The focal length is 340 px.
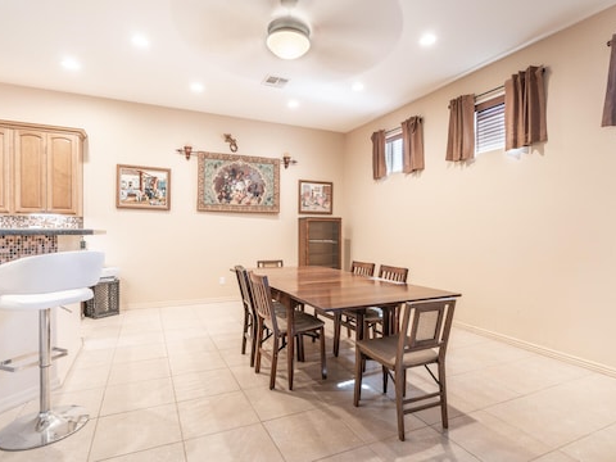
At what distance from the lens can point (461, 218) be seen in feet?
13.7

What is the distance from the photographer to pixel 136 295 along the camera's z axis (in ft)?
16.9

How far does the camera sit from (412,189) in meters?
4.94

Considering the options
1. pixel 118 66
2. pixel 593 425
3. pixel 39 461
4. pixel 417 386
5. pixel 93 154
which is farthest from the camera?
pixel 93 154

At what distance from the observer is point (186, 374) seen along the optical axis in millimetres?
2832

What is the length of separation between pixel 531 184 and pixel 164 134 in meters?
4.94

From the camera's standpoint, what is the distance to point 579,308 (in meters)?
3.01

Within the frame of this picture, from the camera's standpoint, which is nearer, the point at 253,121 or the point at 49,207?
the point at 49,207

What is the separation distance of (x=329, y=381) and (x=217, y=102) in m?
4.16

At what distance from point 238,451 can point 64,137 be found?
4.48 metres

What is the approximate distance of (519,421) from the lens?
214 cm

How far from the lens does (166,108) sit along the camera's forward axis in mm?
5322

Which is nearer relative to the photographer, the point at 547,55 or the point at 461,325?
the point at 547,55

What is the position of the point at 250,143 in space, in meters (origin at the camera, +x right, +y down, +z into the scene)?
(-0.97, -1.50, 5.87)

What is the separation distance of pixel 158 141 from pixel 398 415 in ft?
16.3

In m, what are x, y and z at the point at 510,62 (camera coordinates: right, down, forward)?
(2.14, -1.78, 3.61)

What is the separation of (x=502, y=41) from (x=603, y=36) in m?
0.80

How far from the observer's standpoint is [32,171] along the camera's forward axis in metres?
4.25

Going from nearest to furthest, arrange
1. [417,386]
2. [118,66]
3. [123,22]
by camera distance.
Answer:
[417,386], [123,22], [118,66]

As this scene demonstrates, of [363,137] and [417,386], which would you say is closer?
[417,386]

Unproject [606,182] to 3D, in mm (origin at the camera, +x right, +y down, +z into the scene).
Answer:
(2483, -400, 2831)

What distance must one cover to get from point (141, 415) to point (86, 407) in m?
0.42

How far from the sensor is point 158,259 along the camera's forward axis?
5.29 meters
